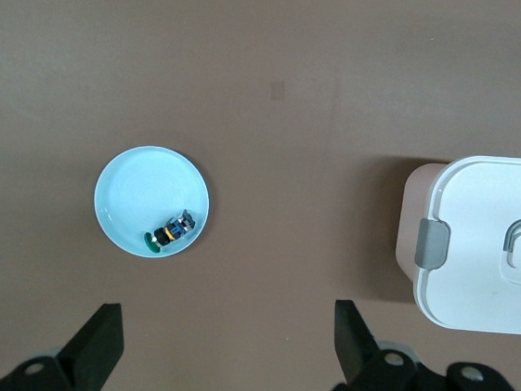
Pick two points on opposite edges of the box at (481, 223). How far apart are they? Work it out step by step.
True size: about 23.2 cm
Opposite edges: (481, 156), (481, 331)
Apparent size = 331 - 156 = 175 px
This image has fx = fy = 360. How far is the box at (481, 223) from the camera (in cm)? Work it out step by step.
Depth = focal length * true size / apparent size = 360 * 23.2 / 175 = 47.7 cm
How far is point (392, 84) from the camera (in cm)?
58.1
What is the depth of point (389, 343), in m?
0.611
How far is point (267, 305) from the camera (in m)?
0.627
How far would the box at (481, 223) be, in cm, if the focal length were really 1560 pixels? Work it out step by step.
Depth = focal length * true size / apparent size = 1560 * 23.2 / 175 = 206.8 cm
